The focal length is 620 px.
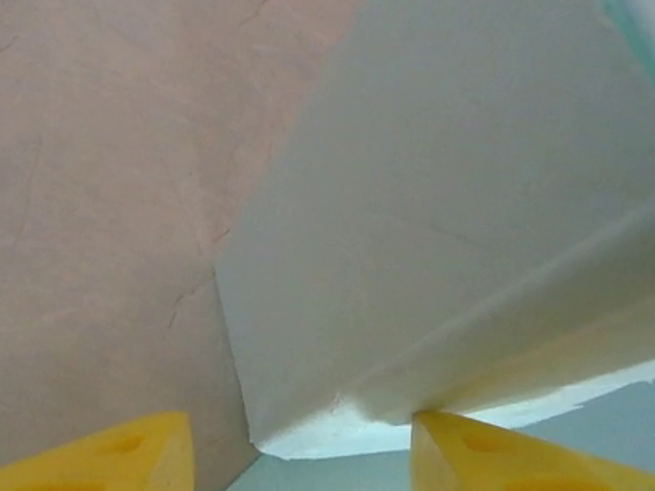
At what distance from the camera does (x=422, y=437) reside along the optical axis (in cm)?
8.9

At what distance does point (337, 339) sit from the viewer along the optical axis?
0.09m

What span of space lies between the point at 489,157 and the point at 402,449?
0.09m

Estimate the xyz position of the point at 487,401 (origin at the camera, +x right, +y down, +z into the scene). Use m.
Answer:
(0.023, 0.023, 0.093)

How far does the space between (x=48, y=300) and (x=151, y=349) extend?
2.2 cm

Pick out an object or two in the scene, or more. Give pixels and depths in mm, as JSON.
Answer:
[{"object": "card", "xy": [465, 224], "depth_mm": 67}]

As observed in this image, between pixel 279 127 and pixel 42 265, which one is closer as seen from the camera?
pixel 42 265

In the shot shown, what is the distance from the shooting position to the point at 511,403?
0.318 feet

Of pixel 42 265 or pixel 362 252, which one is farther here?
pixel 42 265

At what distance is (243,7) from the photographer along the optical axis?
0.15m

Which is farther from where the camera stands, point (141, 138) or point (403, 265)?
point (141, 138)

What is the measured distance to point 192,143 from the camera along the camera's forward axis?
5.42 inches

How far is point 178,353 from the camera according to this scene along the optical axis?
12.6 centimetres

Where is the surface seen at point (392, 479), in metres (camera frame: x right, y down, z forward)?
(0.014, 0.051, 0.139)

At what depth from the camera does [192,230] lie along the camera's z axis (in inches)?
5.23

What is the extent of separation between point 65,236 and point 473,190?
88 millimetres

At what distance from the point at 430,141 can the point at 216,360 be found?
0.252 feet

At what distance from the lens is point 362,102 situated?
0.262ft
